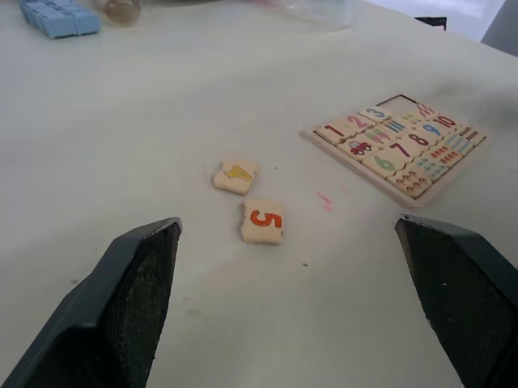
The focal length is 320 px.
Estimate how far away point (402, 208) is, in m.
0.254
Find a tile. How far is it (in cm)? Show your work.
Pixel: (263, 216)
Edge pixels: (243, 220), (283, 222)
Size in the image = sqrt((283 - 243)**2 + (222 - 220)**2) = 40 px
Physical size ~ 2.7 cm
Distance from the camera = focal length * physical size / size in the image = 320 * 2.7 / 40 = 21.6 cm
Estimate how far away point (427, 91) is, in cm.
44.0
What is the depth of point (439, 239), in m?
0.080
